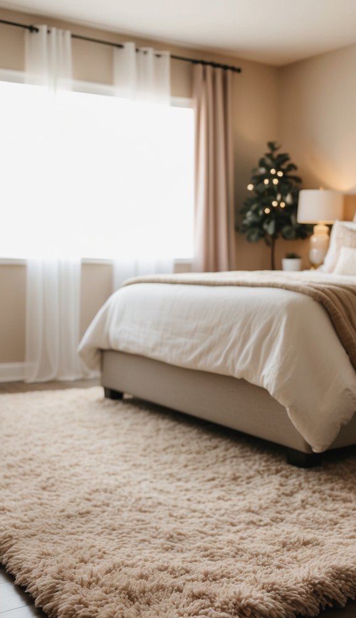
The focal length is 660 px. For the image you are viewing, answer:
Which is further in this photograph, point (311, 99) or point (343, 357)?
point (311, 99)

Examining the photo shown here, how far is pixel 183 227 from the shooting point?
5.76 meters

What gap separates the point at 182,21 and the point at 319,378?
3.46 metres

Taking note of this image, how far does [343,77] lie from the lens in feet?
18.4

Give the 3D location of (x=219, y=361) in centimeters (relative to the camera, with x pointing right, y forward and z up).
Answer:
(18, 298, -24)

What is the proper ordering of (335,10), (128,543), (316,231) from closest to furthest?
(128,543), (335,10), (316,231)

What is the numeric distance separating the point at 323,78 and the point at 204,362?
375cm

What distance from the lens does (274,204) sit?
5.71m

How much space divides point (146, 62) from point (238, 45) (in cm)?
84

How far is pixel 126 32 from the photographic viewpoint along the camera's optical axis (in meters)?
5.23

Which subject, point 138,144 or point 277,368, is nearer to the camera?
point 277,368

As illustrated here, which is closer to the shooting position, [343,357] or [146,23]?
[343,357]

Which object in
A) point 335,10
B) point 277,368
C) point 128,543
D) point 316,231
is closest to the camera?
point 128,543

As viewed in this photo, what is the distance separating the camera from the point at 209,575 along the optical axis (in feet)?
5.68

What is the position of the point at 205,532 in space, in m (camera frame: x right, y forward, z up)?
(0.09, 2.03, -0.68)

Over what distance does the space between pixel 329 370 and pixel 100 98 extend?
348cm

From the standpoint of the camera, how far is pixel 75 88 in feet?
16.6

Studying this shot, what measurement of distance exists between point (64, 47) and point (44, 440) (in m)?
3.12

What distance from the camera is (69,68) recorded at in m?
4.89

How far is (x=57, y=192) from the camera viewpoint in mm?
4875

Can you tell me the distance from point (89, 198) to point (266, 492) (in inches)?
128

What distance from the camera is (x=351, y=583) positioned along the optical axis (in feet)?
5.70

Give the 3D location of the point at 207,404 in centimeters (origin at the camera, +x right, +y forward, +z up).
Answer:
(14, 316, -46)
